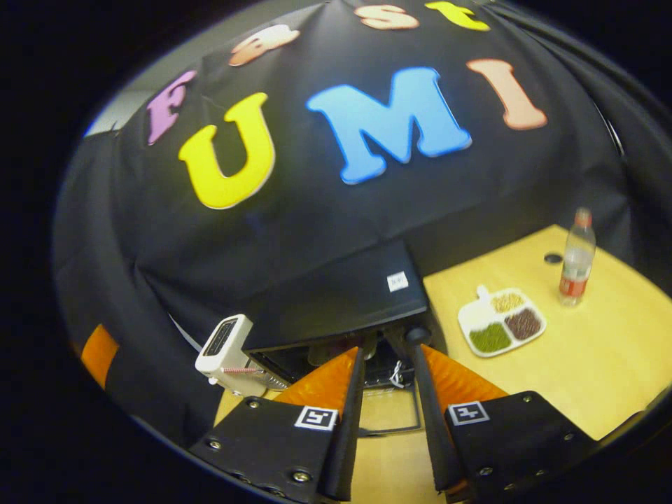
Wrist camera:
I wonder if the surface at (x=241, y=197) is further away from the camera than the surface at (x=285, y=362). (Y/N)
Y
Please determine how far apart the surface at (x=508, y=400) and the surface at (x=285, y=362) are. Tell me briefly.
Around 44.0 cm.
How far off is the surface at (x=484, y=183) from whoever took this picture? Tell me briefly.
About 45.4 cm.
Checking: how far is the surface at (x=241, y=197) from the surface at (x=272, y=254)? Tell me briefly.
It's about 19.5 cm.
How far is the surface at (x=508, y=400) from where the picture was taken? Tell me briefly.
It's about 4.8 cm away.
Estimate the distance from the camera to the surface at (x=272, y=254). Tell me briefly.
The camera is 61.0 cm from the surface at (x=272, y=254).
Find the distance between the surface at (x=517, y=165) and the camera. Tell me briefly.
Close to 40.9 cm.
what is distance of the surface at (x=494, y=268) to the camera
Tell me briefly.
About 50.3 cm from the camera.
